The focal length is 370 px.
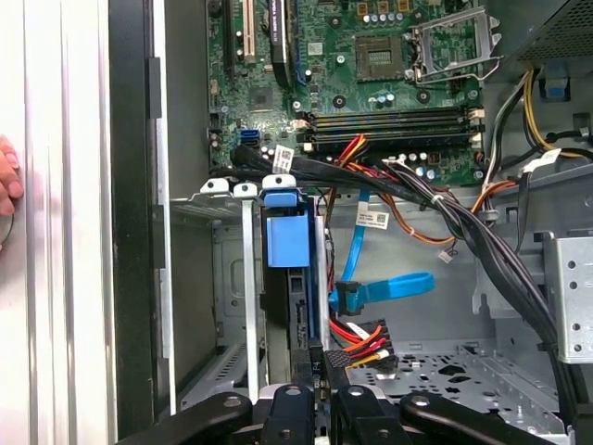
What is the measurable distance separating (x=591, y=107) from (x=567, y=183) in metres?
0.174

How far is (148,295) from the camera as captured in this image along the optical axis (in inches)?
6.96

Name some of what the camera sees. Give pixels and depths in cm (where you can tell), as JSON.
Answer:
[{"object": "power plug", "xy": [357, 356], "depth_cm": 21.2}, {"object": "blue cable", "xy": [384, 290]}]

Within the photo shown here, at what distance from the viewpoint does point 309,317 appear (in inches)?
7.66

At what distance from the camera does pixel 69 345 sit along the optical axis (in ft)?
1.184

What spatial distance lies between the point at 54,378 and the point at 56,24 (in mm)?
359

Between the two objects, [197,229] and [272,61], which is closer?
[272,61]

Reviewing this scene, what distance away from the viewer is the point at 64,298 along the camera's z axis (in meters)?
0.363

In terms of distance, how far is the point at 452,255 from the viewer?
0.331 metres

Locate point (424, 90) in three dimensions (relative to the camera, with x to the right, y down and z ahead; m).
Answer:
(0.117, -0.122, 0.328)

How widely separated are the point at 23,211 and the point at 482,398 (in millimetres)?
436

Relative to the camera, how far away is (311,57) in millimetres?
336

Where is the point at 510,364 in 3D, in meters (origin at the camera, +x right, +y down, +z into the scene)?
(0.172, 0.110, 0.288)

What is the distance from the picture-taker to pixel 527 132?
0.985 feet

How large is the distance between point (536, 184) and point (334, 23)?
222 mm

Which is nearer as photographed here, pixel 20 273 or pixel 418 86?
pixel 418 86

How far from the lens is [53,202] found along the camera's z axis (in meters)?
0.367

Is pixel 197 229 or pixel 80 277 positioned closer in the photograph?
pixel 197 229
